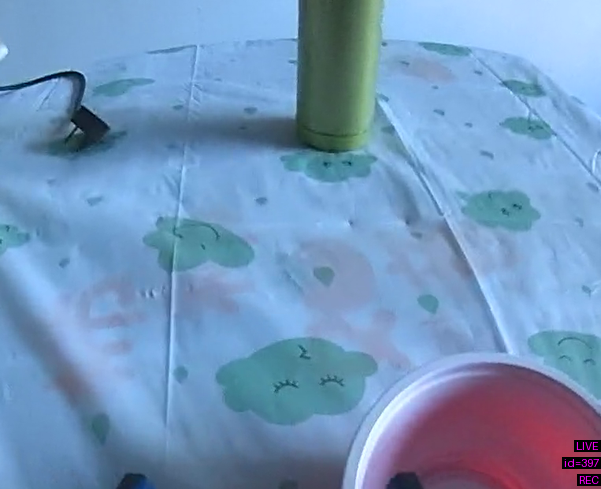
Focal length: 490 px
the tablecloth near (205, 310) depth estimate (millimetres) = 243
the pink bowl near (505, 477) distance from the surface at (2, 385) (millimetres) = 243
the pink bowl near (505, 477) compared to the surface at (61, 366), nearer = pink bowl near (505, 477)
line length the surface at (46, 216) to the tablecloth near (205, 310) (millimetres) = 150
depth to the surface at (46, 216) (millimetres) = 302
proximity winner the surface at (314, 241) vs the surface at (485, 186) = surface at (314, 241)
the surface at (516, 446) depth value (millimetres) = 165
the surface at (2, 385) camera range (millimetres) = 204
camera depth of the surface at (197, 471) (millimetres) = 179
